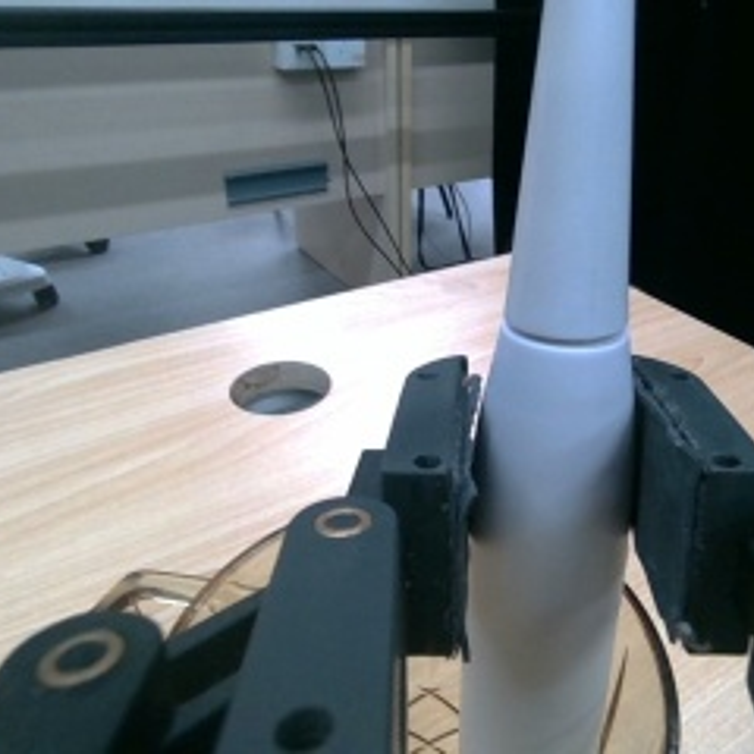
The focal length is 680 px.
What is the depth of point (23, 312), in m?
1.638
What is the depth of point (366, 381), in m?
0.353
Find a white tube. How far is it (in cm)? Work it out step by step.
Position in the image: (554, 416)
Edge pixels: (491, 373), (629, 381)
Size in the image = √((629 − 491)² + (381 − 373)²) = 138 px
Actual size ≈ 1.9 cm
Distance = focal length × actual size / size in the image = 680 × 1.9 / 138 = 9.4 cm
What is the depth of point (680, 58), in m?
1.131
